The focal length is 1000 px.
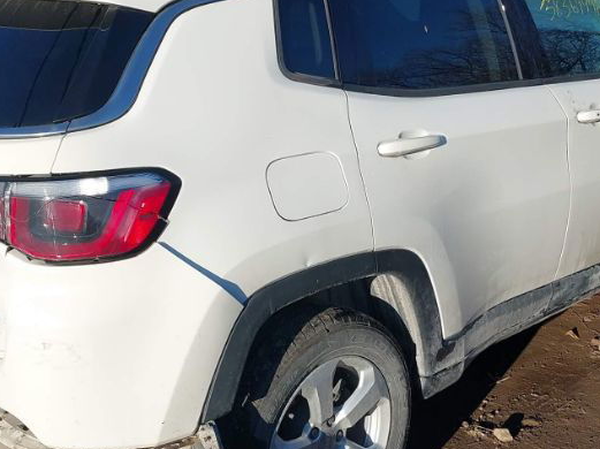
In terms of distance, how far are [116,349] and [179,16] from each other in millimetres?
937

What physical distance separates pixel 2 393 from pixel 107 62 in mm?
940

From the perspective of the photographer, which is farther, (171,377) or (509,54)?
(509,54)

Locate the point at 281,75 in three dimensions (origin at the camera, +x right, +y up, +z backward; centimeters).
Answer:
(-5, 45, -297)

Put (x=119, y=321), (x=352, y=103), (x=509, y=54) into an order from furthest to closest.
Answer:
(x=509, y=54) → (x=352, y=103) → (x=119, y=321)

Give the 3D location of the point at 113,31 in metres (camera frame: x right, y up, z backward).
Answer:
(-0.51, 0.53, -2.74)

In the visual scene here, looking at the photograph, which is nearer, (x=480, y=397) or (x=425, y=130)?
(x=425, y=130)

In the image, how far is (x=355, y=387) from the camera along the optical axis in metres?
3.32

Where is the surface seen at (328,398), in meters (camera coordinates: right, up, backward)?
(0.09, -0.55, -3.16)

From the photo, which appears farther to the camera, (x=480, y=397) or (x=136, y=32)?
(x=480, y=397)

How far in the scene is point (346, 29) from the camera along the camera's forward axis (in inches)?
128

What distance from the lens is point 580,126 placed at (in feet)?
12.8

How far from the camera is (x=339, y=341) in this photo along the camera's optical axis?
307 cm

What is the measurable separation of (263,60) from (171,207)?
592 millimetres

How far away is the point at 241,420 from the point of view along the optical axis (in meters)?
2.91

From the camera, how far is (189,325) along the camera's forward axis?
265cm

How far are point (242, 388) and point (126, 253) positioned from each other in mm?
597

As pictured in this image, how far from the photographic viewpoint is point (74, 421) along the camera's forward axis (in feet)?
8.76

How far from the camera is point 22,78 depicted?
9.07ft

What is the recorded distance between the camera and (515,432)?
404 centimetres

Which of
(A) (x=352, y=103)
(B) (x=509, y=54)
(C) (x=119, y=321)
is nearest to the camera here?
(C) (x=119, y=321)

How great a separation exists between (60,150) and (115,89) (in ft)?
0.77

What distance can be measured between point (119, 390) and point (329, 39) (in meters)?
1.29
